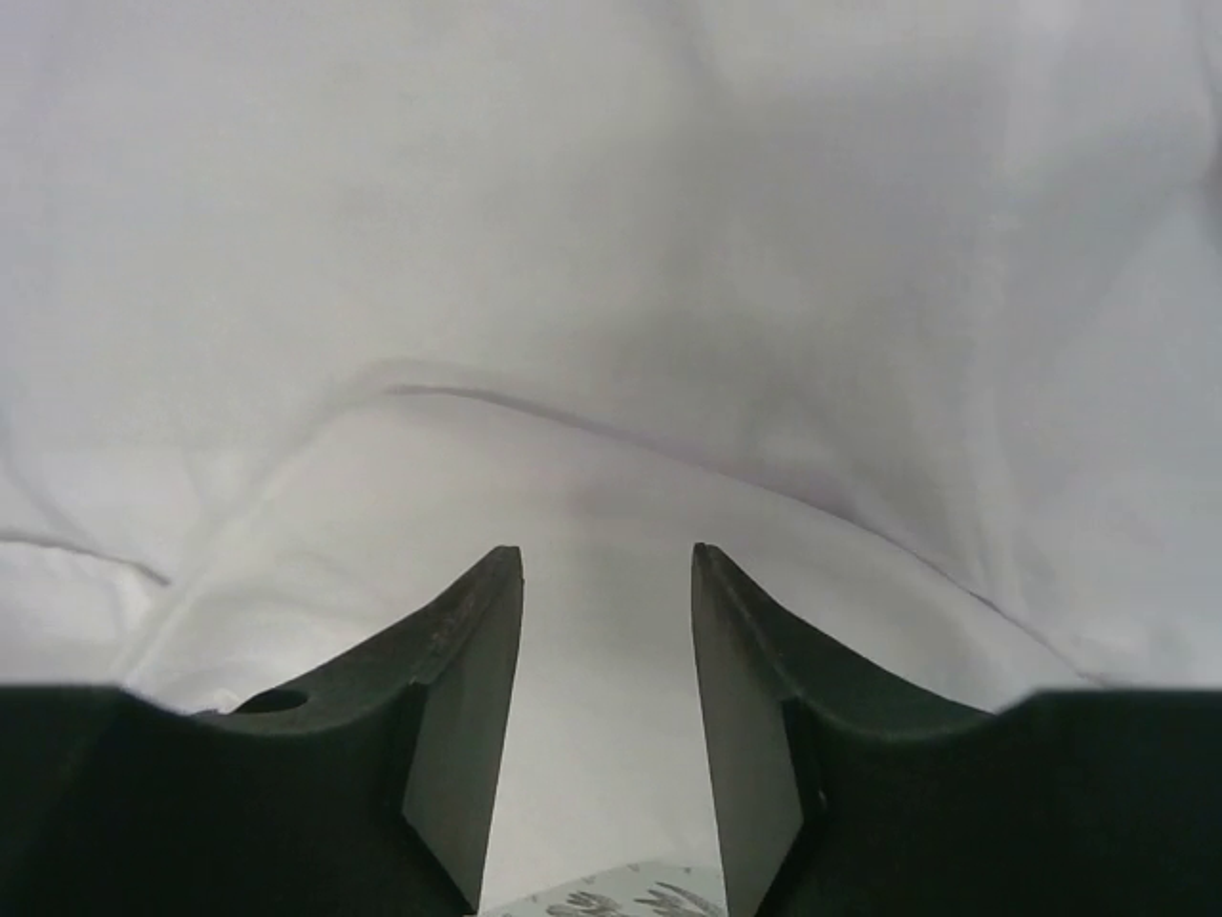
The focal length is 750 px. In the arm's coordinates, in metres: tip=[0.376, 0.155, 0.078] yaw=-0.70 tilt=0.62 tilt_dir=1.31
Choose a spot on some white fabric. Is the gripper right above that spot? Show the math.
White fabric: pixel (875, 262)
Going straight down, the gripper lands at: (671, 471)
Error right in the picture ≈ 0.047 m
Error up in the picture ≈ 0.056 m
Picture right, in the arm's axes = (cos(yaw), sin(yaw)) = (cos(-0.70), sin(-0.70)) = (0.765, -0.644)
Picture up, in the arm's axes = (-sin(yaw), cos(yaw)) = (0.644, 0.765)
Move = error right × picture right + error up × picture up = 0.047 × (0.765, -0.644) + 0.056 × (0.644, 0.765) = (0.072, 0.013) m
New position = tip + move = (0.376, 0.155) + (0.072, 0.013) = (0.448, 0.168) m
Length of the move = √(0.072² + 0.013²) = 0.073 m
Lined up (within 0.02 m)? 0.073 ≥ 0.02, so no
